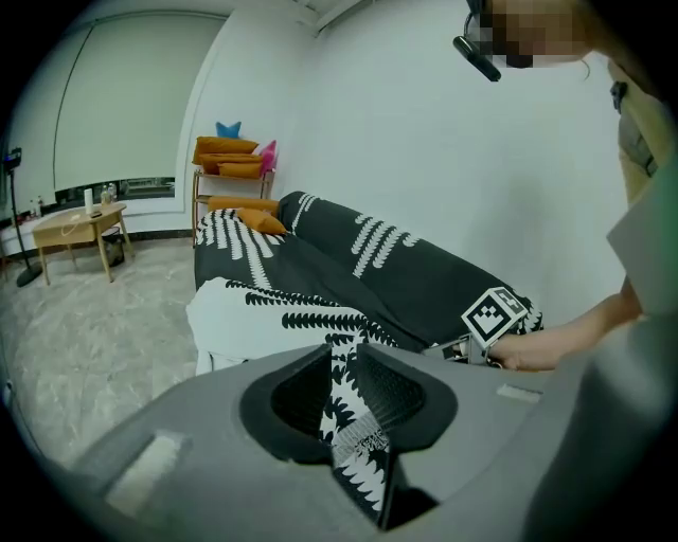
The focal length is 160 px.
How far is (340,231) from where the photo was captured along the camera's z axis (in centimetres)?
75.9

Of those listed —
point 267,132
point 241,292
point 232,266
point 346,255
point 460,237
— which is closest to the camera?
point 241,292

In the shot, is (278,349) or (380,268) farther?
(380,268)

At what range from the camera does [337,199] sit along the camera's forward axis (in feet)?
2.899

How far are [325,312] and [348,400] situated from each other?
0.205 m

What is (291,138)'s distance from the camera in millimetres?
1253

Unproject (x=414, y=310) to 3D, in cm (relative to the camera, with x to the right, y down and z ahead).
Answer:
(24.8, 14.0, 49.0)

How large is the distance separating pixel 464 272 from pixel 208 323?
2.377 feet

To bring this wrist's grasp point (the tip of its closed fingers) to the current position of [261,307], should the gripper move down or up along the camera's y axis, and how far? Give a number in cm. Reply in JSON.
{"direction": "down", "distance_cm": 4.7}

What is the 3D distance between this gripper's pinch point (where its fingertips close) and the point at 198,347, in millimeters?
383

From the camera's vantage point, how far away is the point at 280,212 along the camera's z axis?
45.09 inches

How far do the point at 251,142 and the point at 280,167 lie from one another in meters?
0.376

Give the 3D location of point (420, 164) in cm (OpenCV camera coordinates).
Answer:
(31.4, -40.4, 52.1)

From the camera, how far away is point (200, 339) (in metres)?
0.288

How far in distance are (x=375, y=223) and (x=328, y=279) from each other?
0.998 feet

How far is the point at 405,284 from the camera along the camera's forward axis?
20.57 inches

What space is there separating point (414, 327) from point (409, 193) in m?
0.503

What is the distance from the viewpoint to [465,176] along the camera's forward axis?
1.348 ft

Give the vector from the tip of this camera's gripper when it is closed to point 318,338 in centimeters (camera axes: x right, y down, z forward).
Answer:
(-5.8, 11.4, 25.3)

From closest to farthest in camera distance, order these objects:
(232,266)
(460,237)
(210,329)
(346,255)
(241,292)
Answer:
(210,329), (241,292), (460,237), (232,266), (346,255)

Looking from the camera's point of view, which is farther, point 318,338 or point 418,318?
point 418,318

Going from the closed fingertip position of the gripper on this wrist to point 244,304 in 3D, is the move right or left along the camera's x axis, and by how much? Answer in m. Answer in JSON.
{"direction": "left", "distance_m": 0.255}

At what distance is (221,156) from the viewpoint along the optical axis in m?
0.945

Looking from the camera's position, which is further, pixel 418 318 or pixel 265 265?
pixel 265 265

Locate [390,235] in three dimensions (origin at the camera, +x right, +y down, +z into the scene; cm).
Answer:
(19.5, -12.6, 59.0)

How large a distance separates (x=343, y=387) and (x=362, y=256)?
1.587ft

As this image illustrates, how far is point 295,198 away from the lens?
1.105 metres
